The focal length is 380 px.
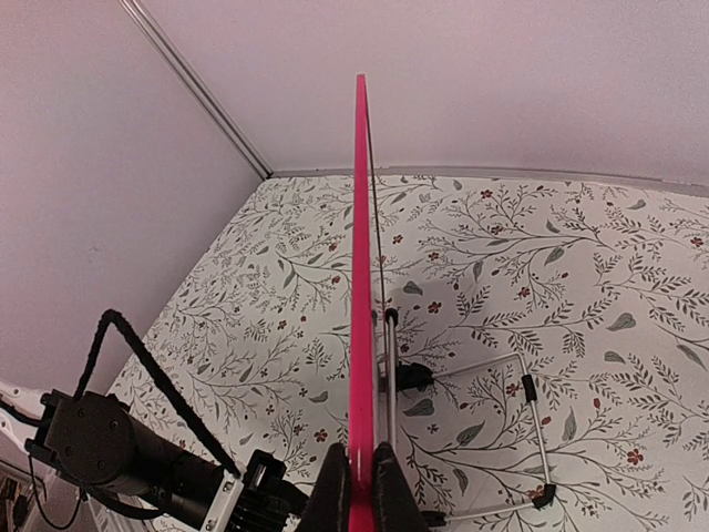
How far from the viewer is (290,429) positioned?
424 millimetres

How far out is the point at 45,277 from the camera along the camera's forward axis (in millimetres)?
619

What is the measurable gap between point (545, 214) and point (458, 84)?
211mm

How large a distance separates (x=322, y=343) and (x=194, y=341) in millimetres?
294

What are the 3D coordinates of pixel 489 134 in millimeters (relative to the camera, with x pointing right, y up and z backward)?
(195, 191, -510)

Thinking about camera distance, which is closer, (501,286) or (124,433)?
(124,433)

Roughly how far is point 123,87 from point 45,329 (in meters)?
0.567

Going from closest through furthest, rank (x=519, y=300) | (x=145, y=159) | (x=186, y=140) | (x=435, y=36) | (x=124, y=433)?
(x=124, y=433) → (x=519, y=300) → (x=435, y=36) → (x=145, y=159) → (x=186, y=140)

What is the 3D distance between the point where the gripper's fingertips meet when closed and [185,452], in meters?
0.220

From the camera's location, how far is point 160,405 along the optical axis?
57.4 centimetres

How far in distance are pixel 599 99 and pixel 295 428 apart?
544 millimetres

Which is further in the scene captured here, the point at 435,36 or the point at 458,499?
the point at 435,36

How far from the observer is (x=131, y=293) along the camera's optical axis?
2.541 feet

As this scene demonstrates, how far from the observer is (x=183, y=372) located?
598mm

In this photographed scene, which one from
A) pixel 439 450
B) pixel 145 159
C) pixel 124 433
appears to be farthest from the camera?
pixel 145 159

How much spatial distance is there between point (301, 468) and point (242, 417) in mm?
132

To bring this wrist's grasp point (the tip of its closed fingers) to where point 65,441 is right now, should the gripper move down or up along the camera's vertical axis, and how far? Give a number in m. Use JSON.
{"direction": "down", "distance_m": 0.057}

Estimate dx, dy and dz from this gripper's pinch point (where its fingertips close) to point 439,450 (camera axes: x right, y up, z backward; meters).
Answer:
(0.078, -0.127, -0.234)

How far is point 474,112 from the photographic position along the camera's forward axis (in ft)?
1.613

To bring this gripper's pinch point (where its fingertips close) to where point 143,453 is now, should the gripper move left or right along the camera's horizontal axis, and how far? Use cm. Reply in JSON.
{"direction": "left", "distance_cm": 13.2}

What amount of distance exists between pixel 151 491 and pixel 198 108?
859 mm

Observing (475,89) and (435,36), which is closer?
(435,36)

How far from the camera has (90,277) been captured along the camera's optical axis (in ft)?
2.286

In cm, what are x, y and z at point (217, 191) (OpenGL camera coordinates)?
(-35.3, 18.6, -90.3)

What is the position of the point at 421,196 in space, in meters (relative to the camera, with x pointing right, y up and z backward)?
(0.102, 0.106, -0.580)

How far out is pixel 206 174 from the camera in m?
0.872

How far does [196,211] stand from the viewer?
0.870 m
